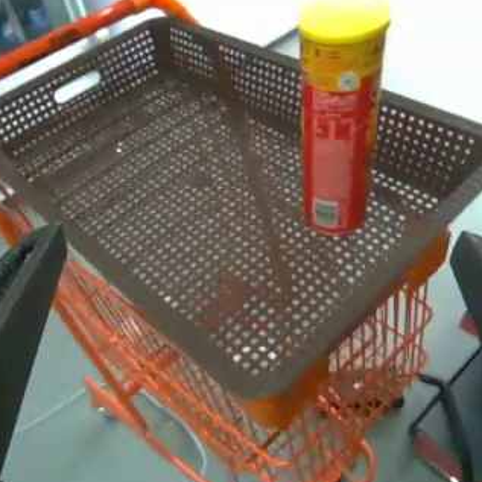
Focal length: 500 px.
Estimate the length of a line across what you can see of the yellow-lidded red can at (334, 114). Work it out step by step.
Physical size: about 6.1 cm
Edges: (303, 114), (376, 114)
Apparent size = 376 - 303 = 73 px
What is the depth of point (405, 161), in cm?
52.8
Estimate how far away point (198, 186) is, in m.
0.592
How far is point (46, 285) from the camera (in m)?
0.112
